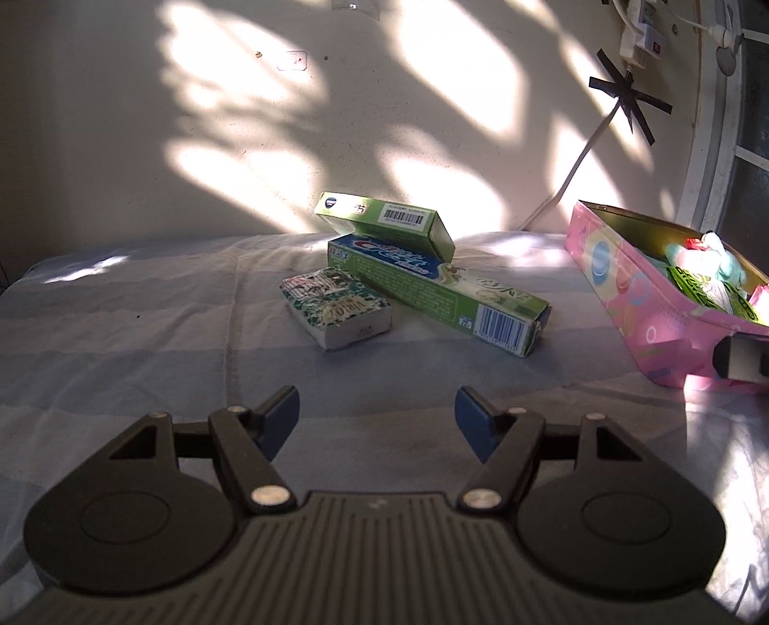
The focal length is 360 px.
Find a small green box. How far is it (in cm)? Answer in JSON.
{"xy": [503, 315], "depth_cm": 23.4}
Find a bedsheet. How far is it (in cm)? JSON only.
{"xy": [110, 337], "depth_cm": 23.3}
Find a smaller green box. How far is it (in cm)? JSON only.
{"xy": [417, 229], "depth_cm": 29.7}
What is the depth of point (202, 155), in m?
0.370
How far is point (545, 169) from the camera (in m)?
0.456
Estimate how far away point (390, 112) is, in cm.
38.6
